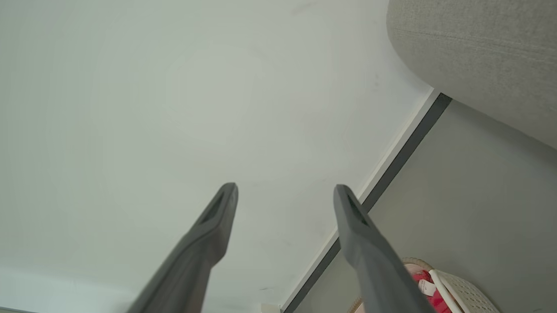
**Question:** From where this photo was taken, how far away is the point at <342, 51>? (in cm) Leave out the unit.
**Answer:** 53.3

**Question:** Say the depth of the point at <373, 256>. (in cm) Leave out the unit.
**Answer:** 7.1

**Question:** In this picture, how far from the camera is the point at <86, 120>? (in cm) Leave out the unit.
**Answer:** 56.7

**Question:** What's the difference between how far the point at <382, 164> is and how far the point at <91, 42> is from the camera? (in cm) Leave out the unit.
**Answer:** 18.3

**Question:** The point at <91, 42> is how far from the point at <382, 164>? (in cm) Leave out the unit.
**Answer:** 71.9

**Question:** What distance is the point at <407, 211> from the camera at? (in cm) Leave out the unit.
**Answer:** 62.5

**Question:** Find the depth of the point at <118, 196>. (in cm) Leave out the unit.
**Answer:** 67.3

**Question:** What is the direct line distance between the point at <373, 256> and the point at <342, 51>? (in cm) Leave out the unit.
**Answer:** 53.7

